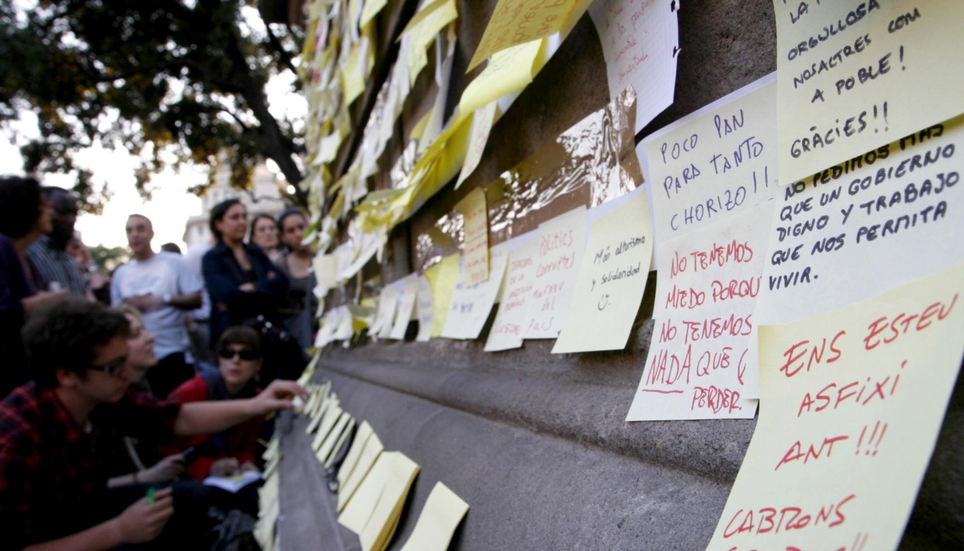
how far away is pixel x=619, y=350 from the camera in this shot
Approx. 4.5 feet
What depth would a depth sensor at the camera report for the man in white t-shirt at x=159, y=302?
Approx. 15.5 feet
What is the depth value of pixel x=912, y=114?
Approx. 3.4 feet
Looking at this photo, what's the depth of the dark jacket at x=235, y=298?
Approx. 14.3 feet
Quick one: depth of the person wearing sunglasses at x=223, y=387?
Approx. 13.3 feet
Let me know the depth of pixel x=873, y=208.
Approx. 3.5 feet
Estimate the distance that separates pixel x=704, y=370 and the person wearing sunglasses at x=223, y=387.
Approx. 10.8 feet
Straight-line distance, pixel x=619, y=350 to the dark jacket at x=235, y=298?
Approx. 10.9 feet
